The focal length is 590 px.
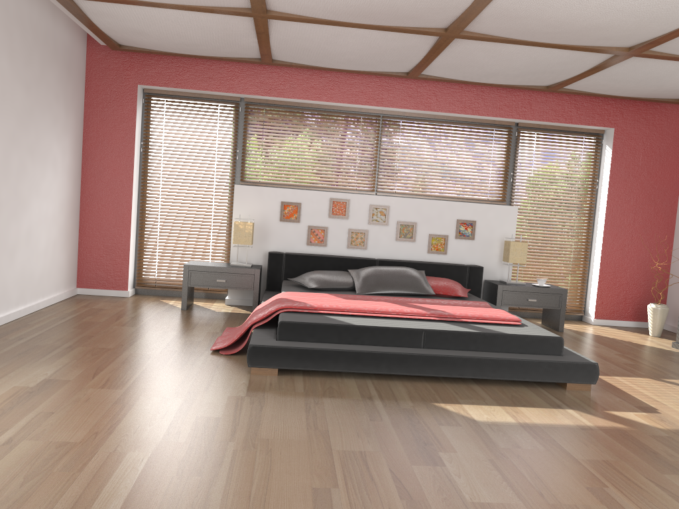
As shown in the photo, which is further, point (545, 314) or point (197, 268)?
point (545, 314)

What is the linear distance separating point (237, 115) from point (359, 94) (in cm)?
127

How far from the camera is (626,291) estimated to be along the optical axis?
20.8 feet

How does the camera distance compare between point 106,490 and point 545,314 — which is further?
point 545,314

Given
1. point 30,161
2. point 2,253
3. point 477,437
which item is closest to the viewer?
point 477,437

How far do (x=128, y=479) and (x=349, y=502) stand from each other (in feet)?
2.60

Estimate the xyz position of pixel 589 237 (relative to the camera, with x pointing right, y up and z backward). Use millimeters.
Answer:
(2759, 186, -6482)

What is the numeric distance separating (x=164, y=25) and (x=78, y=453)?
11.1 ft

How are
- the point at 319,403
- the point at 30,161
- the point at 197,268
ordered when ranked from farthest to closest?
the point at 197,268, the point at 30,161, the point at 319,403

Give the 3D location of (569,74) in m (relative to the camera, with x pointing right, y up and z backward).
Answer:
(2.02, 1.58, -5.16)

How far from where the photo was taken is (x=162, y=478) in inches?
84.1

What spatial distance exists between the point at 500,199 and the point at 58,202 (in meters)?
4.39

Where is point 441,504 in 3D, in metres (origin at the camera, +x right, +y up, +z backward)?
(0.36, -0.89, -2.09)

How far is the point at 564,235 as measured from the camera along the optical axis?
21.0 ft

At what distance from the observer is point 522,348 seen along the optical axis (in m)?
3.79

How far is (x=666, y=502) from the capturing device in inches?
88.3

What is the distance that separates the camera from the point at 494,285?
5761 millimetres

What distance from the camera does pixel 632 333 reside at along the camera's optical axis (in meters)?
5.96

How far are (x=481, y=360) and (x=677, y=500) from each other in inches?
57.0

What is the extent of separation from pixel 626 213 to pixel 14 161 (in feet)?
19.1

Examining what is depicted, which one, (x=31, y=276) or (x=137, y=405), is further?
(x=31, y=276)

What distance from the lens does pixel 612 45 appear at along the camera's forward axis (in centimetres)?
434

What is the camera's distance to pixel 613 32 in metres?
3.91
